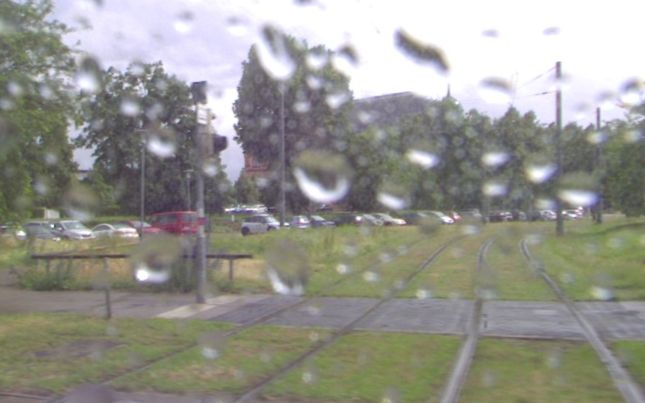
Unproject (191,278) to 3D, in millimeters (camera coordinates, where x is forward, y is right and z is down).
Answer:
(15611, -2787, 1554)

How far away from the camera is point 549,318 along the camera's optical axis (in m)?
11.9

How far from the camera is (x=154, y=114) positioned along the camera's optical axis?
73.7 metres

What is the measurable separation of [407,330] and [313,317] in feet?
6.48

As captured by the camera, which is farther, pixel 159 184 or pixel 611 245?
pixel 159 184

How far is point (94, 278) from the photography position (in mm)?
15769

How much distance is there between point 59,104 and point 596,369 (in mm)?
26148

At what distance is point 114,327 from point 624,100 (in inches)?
1797

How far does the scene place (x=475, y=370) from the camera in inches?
298

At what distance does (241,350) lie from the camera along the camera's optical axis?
8.76m

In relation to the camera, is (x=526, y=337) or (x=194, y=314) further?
(x=194, y=314)

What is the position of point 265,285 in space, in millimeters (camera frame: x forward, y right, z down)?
(16158, -1270, 1741)

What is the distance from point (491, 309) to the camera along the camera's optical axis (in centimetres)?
1285

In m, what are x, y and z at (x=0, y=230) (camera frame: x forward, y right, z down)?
(27.56, -12.45, 1.05)

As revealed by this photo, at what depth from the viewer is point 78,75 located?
30370 mm

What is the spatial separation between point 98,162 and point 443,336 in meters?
68.8

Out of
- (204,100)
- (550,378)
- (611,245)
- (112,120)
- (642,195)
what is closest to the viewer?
(550,378)

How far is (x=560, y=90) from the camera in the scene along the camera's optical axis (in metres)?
41.1

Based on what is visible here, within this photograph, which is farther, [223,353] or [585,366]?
[223,353]

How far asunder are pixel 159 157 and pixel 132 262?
5353 cm

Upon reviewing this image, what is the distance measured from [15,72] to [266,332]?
21893 mm

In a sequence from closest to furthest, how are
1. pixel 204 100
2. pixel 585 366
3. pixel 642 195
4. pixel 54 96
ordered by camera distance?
pixel 585 366 → pixel 204 100 → pixel 54 96 → pixel 642 195

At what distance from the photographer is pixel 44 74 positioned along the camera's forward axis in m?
29.6
